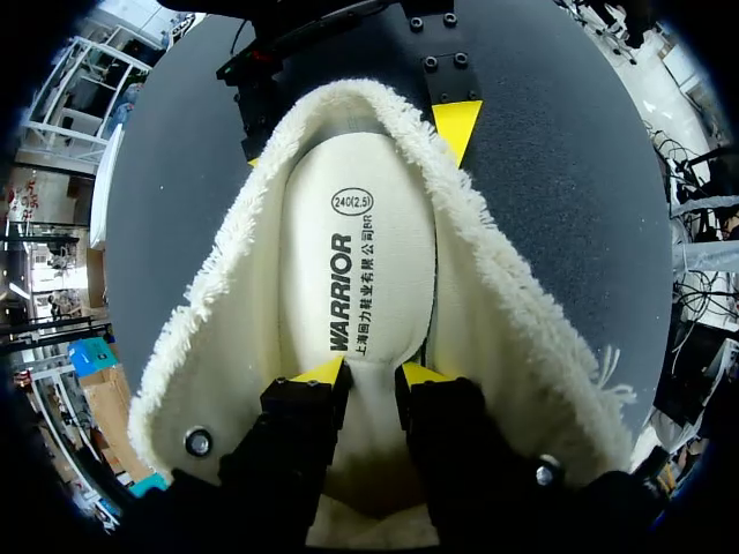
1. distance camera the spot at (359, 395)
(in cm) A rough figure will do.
About 9 centimetres
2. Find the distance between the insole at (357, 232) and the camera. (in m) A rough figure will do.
About 0.09 metres
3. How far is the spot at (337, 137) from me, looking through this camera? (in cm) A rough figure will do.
About 9 centimetres
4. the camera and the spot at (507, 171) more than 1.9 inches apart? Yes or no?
Yes
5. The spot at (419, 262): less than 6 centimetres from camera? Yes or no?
No
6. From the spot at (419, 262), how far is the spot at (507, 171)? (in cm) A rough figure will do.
About 7 centimetres
